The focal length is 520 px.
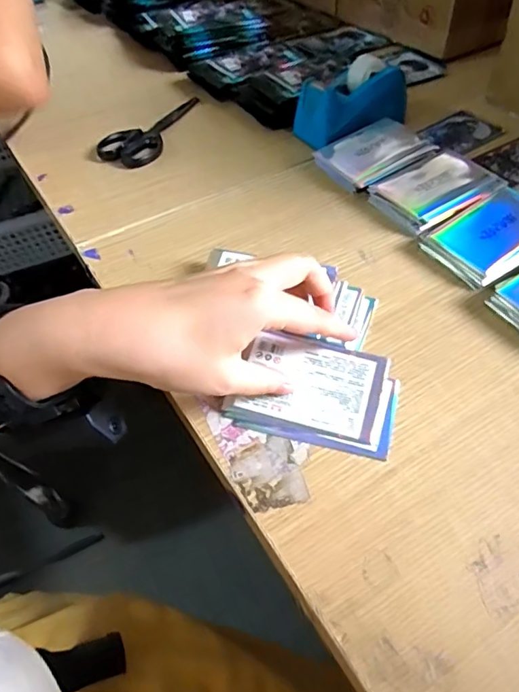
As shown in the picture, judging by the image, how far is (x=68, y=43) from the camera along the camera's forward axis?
74.9 cm

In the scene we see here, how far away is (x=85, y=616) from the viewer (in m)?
0.38

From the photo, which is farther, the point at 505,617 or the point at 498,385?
the point at 498,385

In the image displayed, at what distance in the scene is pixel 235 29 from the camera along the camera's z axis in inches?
25.71

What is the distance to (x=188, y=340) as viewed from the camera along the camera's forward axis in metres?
0.26

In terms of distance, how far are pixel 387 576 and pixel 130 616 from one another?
0.23 m

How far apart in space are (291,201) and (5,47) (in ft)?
0.93

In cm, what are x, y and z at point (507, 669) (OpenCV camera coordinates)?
(11.5, 15.0, 23.1)

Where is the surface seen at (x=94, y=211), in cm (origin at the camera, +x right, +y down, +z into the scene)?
(-14.8, -12.1, 47.3)

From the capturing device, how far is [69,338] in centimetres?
24.9

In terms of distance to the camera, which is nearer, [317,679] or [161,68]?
[317,679]

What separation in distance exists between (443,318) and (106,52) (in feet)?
2.02

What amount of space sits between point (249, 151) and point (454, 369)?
12.30 inches

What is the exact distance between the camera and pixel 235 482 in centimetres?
29.6

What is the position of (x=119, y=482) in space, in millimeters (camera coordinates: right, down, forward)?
(-287, 281, 1062)

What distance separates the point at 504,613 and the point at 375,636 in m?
0.07

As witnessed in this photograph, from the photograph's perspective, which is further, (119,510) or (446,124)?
(119,510)

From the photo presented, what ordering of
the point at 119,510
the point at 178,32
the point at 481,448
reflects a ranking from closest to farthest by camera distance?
the point at 481,448
the point at 178,32
the point at 119,510

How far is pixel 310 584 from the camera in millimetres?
258

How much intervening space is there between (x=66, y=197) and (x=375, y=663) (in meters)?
0.45

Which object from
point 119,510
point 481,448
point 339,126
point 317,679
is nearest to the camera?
point 481,448

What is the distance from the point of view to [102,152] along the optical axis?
51.8cm

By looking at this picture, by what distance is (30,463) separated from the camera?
1.05 meters
